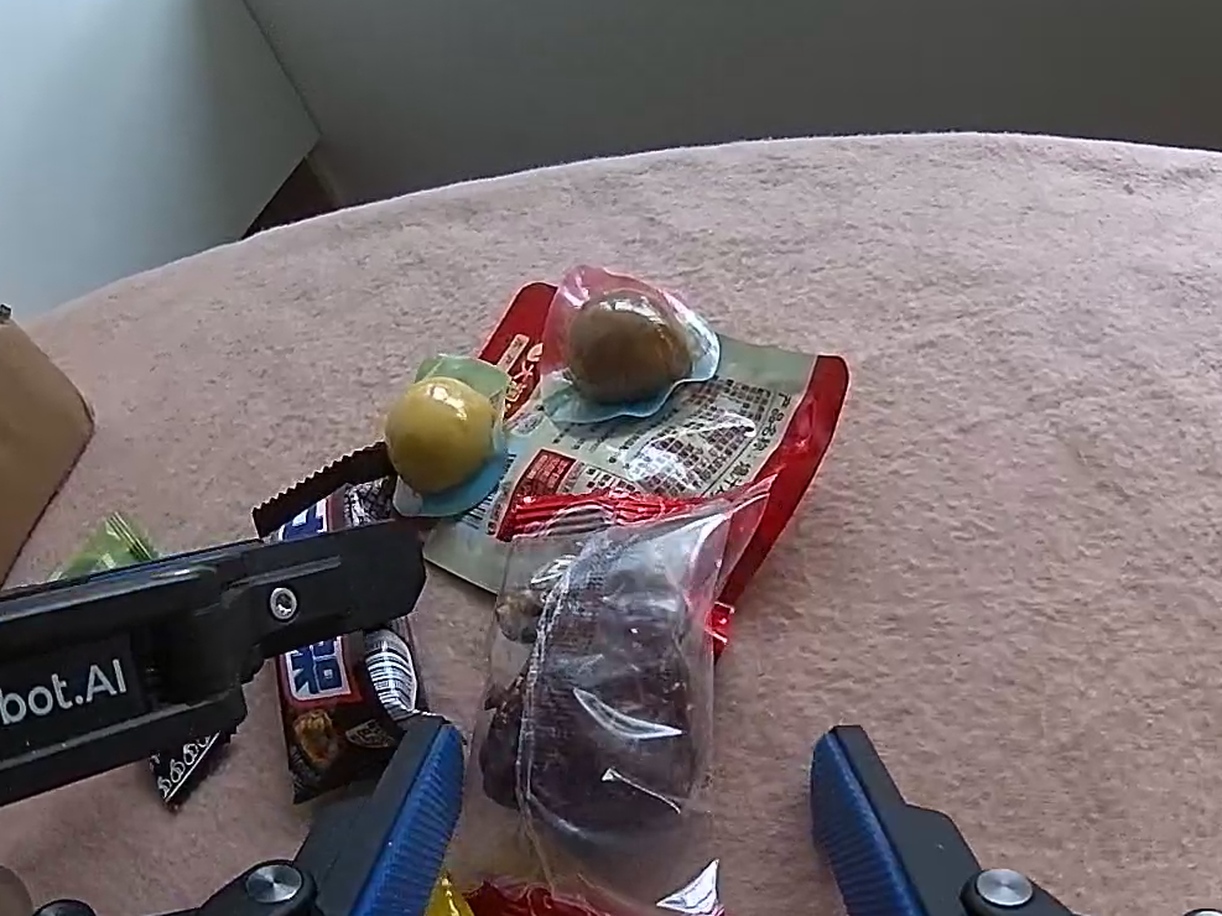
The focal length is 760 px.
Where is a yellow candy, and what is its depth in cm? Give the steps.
Position in the image: (442, 421)
Endpoints: (398, 473), (480, 392)
Size in the image = sqrt((480 - 398)**2 + (473 - 392)**2) = 115 px
Real size ~ 2.6 cm
Distance = focal length * real size / size in the image = 760 * 2.6 / 115 = 17.2 cm
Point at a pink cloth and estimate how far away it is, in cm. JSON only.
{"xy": [1199, 556], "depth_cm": 12.0}
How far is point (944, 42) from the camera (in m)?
0.51
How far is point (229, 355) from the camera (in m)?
0.25
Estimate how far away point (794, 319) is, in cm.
17.9
